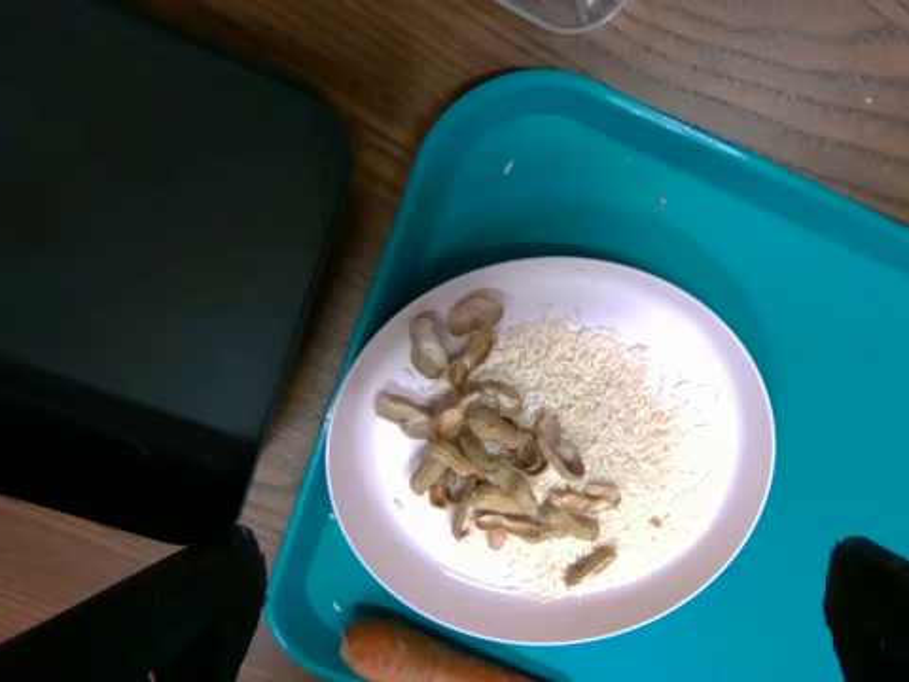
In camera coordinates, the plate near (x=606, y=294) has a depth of 0.25 metres.
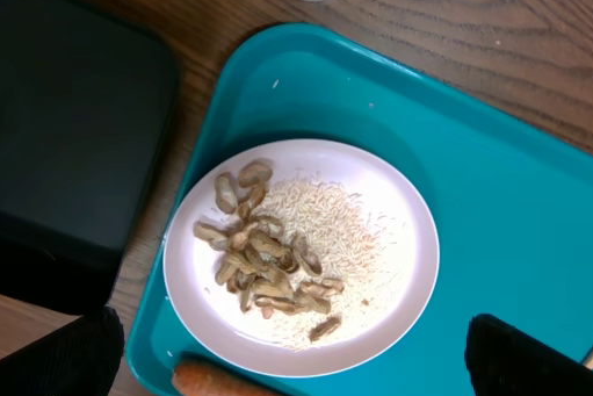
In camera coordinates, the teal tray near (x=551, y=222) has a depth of 0.27 metres.
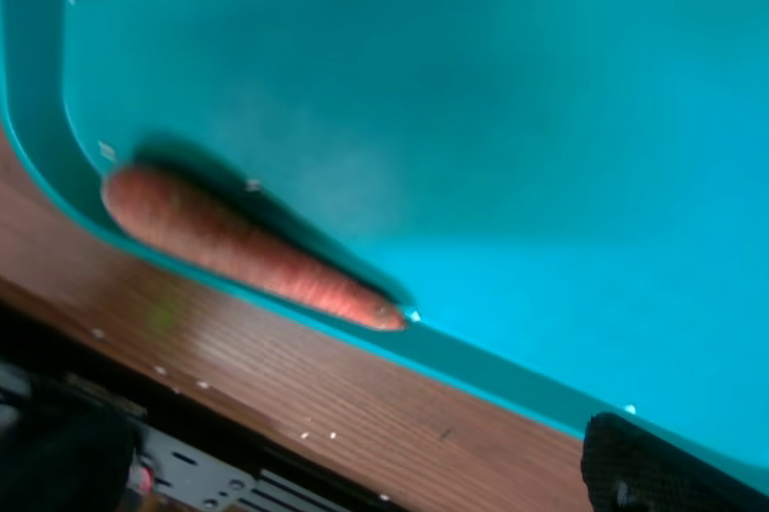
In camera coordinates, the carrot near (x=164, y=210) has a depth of 0.17 metres.
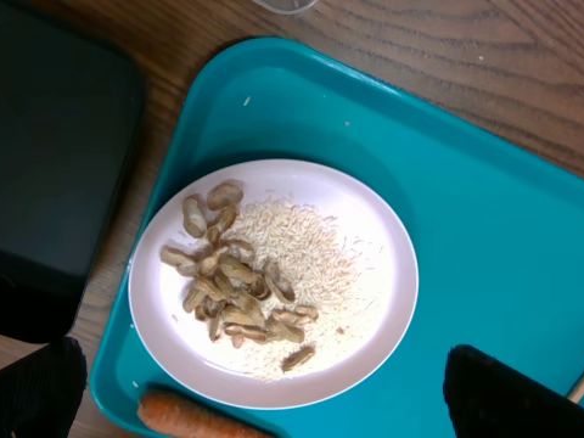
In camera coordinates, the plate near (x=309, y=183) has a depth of 0.24 metres.
